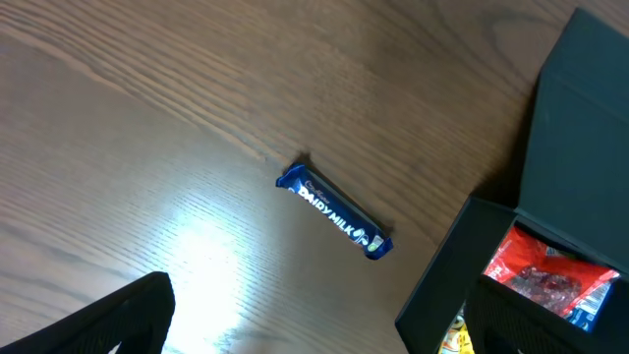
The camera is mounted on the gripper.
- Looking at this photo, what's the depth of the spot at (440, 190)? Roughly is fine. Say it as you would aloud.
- Thirty-seven centimetres
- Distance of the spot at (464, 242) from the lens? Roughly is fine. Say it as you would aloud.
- Thirty-four centimetres
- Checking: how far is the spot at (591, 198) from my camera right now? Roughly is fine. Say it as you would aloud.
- Thirty-two centimetres
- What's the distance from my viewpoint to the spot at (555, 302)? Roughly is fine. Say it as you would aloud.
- Thirty-three centimetres
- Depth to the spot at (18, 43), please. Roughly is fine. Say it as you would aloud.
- Thirty-two centimetres
